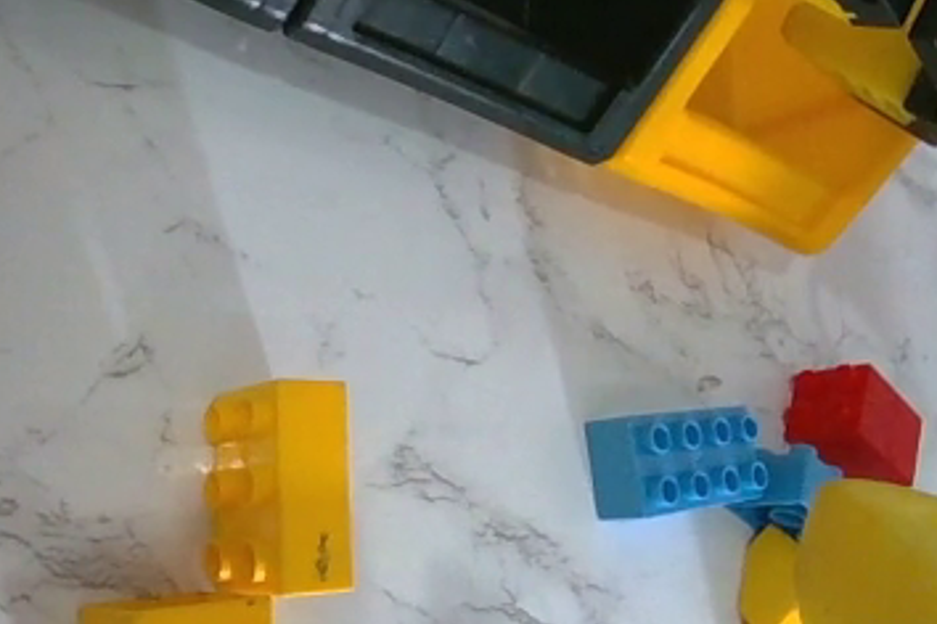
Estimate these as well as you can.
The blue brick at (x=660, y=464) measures 30 millimeters across.
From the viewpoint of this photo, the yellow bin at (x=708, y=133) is 345 millimeters away.
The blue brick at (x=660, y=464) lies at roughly 326 millimeters from the camera.
